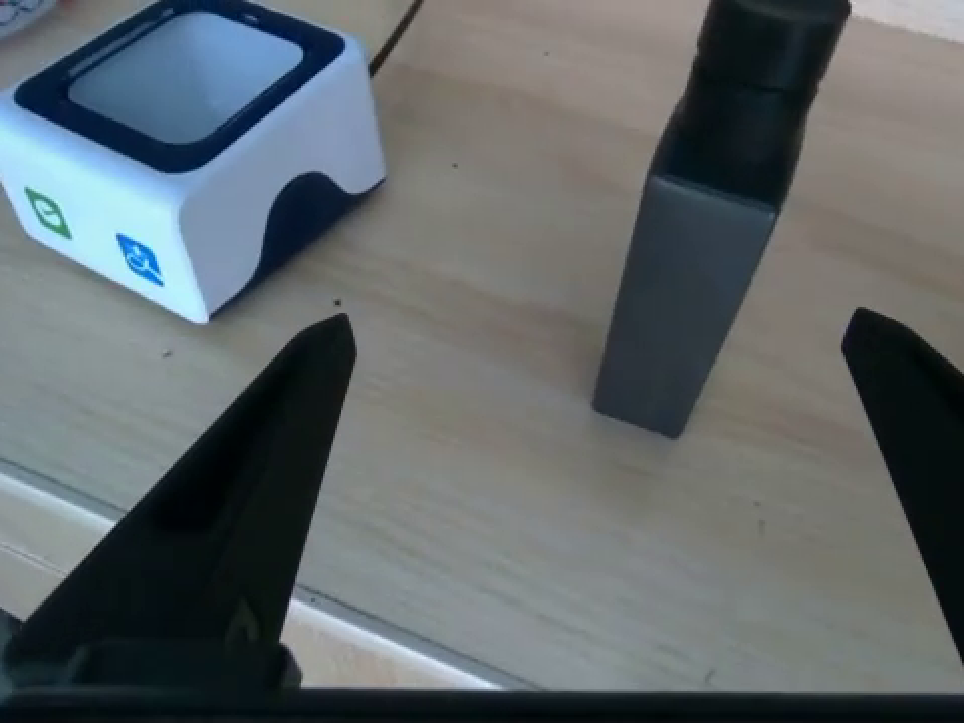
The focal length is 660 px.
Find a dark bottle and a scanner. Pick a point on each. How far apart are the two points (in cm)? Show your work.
Dark bottle: at (689, 302), depth ≈ 16.9 cm
Scanner: at (177, 159), depth ≈ 20.5 cm
Difference in the image plane ≈ 15.9 cm
Depth difference = 20.5 − 16.9 = 3.6 cm
Total distance = √(difference in the image plane² + depth difference²) = √(15.9² + 3.6²) = 16.3 cm
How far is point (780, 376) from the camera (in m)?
0.25
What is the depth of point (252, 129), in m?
0.21
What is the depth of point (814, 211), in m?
0.32
